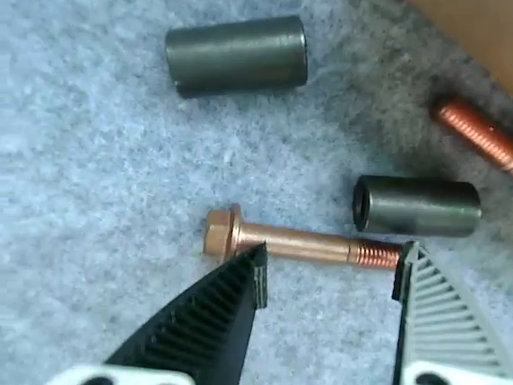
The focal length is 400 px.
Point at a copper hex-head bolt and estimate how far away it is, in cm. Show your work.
Pixel: (288, 243)
Edges: (206, 231), (371, 241)
Apparent size = √((371 − 206)² + (241 − 231)²) = 165 px
Actual size ≈ 5.2 cm
Distance = focal length × actual size / apparent size = 400 × 5.2 / 165 = 12.6 cm
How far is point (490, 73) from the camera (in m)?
0.11
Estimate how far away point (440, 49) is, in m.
0.11
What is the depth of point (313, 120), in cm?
11.9
